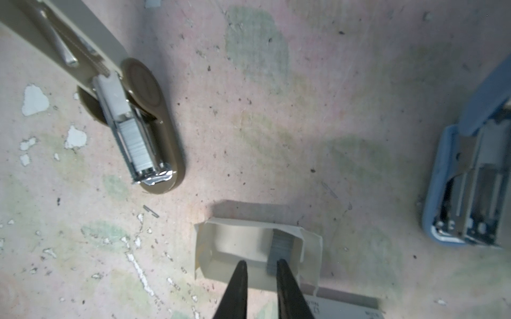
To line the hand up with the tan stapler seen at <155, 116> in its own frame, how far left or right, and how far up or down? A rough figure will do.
Move the gripper 6 centimetres to the left and 7 centimetres up.
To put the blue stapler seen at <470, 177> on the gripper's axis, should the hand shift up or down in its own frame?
It's up.
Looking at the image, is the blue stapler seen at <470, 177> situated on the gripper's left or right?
Right.
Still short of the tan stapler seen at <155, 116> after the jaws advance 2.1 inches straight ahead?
No.
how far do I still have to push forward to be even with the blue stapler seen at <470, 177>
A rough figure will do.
1 centimetre.
